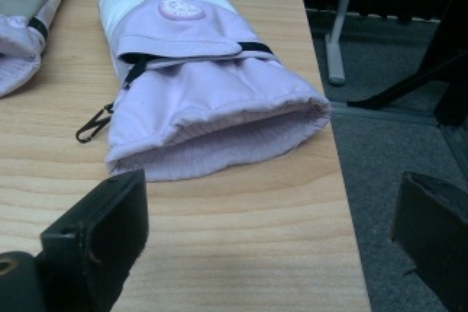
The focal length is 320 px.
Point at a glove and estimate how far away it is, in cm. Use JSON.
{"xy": [216, 111], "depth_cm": 14.3}
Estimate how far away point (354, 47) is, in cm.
168.7
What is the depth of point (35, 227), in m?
0.140
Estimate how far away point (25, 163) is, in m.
0.167
